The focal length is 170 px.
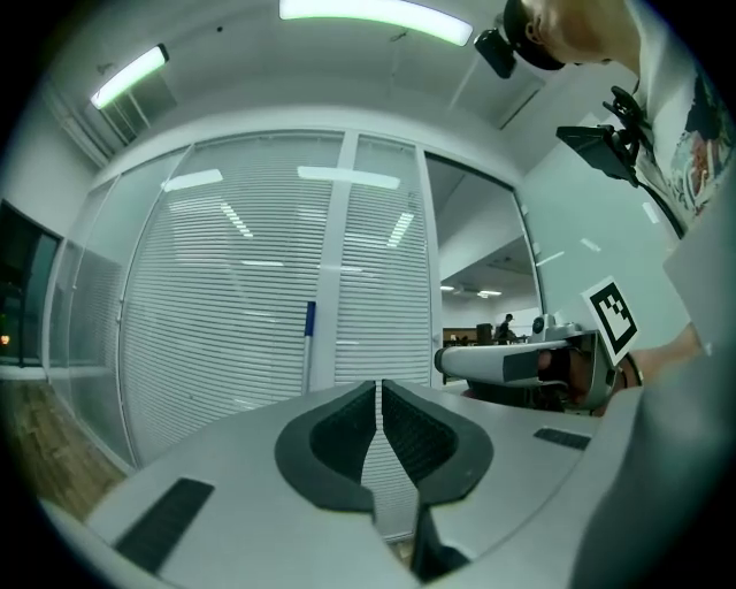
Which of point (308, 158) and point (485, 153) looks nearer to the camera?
point (308, 158)

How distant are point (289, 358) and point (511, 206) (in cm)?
192.8

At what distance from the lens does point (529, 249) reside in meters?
1.060

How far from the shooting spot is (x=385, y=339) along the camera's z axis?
26.17 inches

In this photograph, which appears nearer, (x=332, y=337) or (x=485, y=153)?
(x=332, y=337)

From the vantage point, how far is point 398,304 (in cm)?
70.8

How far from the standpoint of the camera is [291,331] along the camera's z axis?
603 mm

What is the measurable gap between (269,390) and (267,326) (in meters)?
0.243

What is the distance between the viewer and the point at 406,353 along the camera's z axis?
2.190 ft

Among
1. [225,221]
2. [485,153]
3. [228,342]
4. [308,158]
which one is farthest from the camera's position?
[485,153]

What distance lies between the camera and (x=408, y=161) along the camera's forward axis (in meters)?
0.923

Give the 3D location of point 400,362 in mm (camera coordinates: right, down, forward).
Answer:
(114, 279, 655)

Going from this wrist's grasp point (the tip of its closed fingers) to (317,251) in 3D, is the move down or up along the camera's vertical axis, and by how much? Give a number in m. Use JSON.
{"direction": "up", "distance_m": 0.225}

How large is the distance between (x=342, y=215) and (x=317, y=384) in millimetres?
710

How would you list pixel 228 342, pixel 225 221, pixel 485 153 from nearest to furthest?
pixel 228 342
pixel 225 221
pixel 485 153

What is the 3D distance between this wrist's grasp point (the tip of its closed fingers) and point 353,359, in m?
0.556

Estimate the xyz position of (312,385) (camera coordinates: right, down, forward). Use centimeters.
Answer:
(-21.9, 34.2, 57.1)

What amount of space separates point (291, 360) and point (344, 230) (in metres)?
0.570

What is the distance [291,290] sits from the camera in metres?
0.636

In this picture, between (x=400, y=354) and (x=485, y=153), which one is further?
(x=485, y=153)

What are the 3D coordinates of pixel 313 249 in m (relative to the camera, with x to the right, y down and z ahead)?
(-0.244, -0.182, 0.688)

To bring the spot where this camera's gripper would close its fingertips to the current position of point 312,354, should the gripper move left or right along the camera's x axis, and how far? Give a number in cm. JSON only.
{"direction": "left", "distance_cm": 22.8}

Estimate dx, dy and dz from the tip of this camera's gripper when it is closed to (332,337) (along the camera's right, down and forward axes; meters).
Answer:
(-0.153, 0.114, 0.514)

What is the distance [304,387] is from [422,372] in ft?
1.532

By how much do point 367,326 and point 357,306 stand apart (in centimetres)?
8.6

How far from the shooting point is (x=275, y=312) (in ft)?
1.993

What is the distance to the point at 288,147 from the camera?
2.639ft
